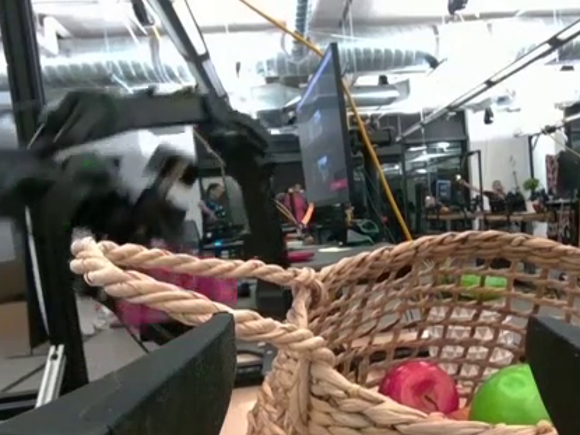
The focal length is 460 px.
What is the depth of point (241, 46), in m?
4.66
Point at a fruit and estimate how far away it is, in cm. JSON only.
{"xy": [419, 385], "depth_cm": 41.6}
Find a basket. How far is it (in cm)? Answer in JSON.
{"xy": [387, 301], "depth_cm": 41.4}
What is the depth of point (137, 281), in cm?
16.7
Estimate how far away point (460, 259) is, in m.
0.41
